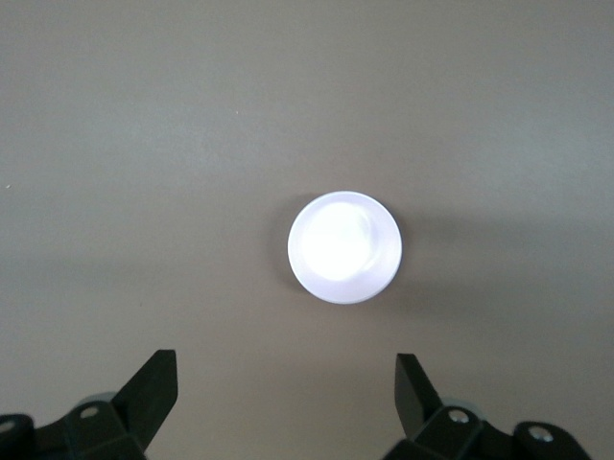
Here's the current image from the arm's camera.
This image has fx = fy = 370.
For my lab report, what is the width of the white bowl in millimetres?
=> 123 millimetres.
